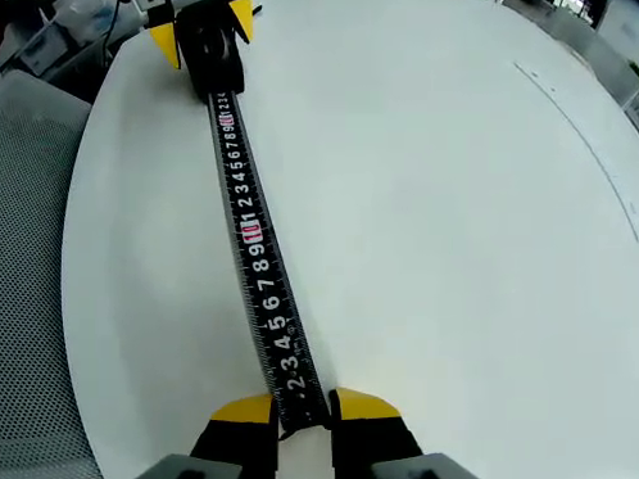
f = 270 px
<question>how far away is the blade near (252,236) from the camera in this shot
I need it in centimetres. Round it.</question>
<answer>14 cm or so.</answer>
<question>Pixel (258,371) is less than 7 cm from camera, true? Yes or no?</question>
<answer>no</answer>
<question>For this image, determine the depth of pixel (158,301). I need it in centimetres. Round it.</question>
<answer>Estimated at 14 cm.</answer>
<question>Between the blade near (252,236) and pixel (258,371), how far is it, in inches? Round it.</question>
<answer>Estimated: 3 in.</answer>
